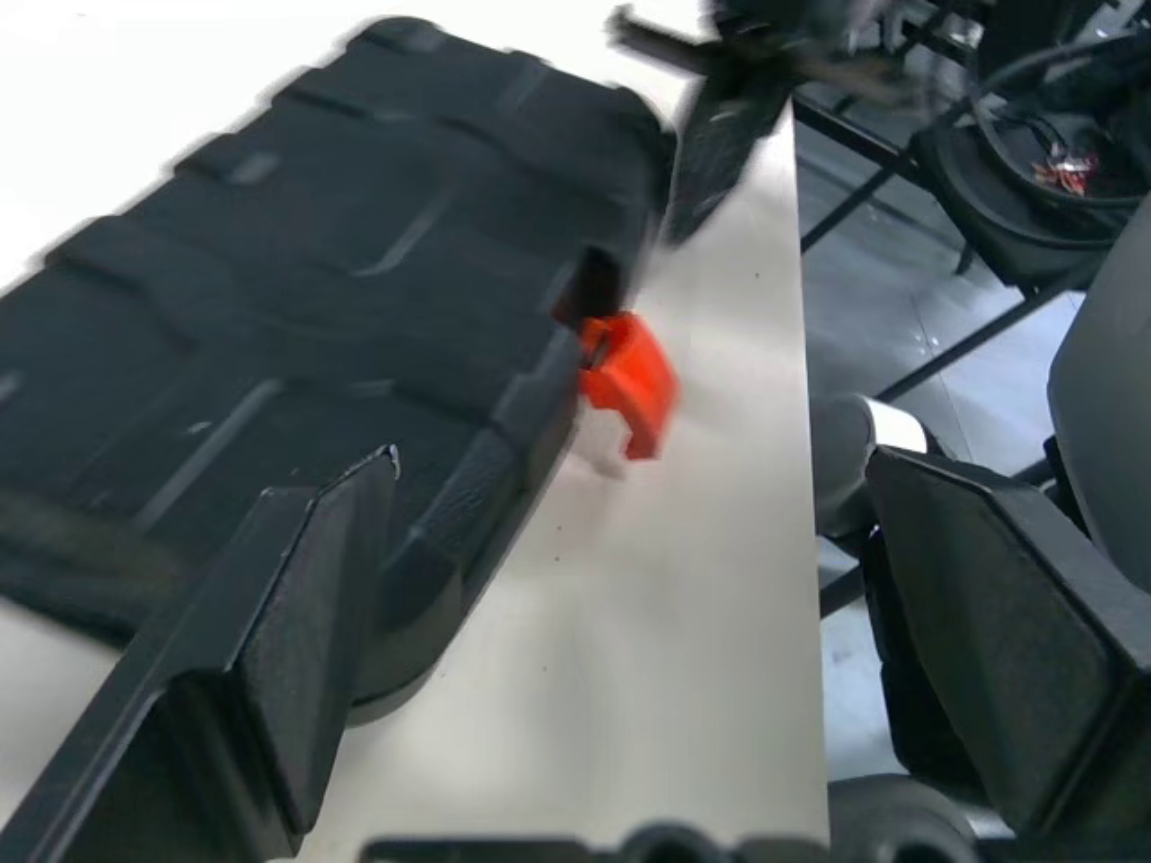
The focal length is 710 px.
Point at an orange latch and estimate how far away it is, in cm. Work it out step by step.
Location: (630, 378)
Opposite edges: (588, 319), (663, 431)
Size in pixels = sqrt((663 - 588)^2 + (431 - 319)^2) = 135 px
True size ≈ 3.9 cm
Distance = focal length * true size / size in pixels = 710 * 3.9 / 135 = 20.5 cm
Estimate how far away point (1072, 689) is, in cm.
6.3
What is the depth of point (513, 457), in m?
0.161
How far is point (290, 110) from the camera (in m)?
0.224
